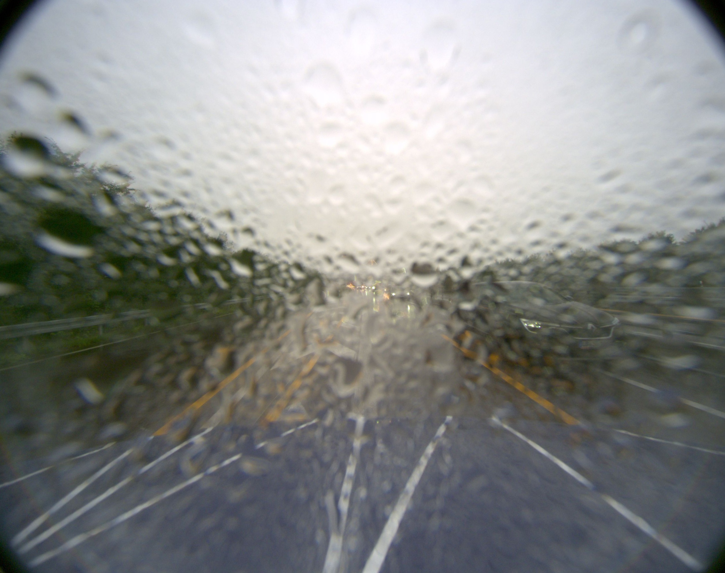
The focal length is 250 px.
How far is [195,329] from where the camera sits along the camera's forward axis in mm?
13826

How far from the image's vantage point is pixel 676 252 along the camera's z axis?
32210mm

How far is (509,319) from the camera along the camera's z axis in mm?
5199

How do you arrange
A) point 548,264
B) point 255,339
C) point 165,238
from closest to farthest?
point 255,339 → point 165,238 → point 548,264

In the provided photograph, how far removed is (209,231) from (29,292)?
1333 centimetres

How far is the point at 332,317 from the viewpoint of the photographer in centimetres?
1360

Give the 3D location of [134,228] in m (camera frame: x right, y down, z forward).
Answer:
(-11.96, -3.16, 13.25)

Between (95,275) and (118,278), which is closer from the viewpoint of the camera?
(95,275)

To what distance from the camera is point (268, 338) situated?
8563 millimetres

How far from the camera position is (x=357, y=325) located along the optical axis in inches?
422

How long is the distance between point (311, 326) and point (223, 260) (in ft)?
57.7

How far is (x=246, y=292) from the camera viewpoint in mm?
30581

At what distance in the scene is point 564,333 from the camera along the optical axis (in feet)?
15.6

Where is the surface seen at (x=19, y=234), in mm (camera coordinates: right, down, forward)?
(-12099, -1915, 8931)

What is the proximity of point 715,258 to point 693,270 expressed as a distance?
1899 millimetres

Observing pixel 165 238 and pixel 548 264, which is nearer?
pixel 165 238

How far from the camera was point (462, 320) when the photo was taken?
6.97 meters

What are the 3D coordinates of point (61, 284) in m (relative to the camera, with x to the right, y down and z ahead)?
(-12.61, -0.20, 10.63)

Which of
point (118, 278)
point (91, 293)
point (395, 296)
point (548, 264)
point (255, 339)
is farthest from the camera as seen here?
point (548, 264)

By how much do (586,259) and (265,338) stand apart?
2179 inches

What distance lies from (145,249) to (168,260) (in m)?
1.46

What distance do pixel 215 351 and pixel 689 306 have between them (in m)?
17.1

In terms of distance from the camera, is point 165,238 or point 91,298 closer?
point 91,298
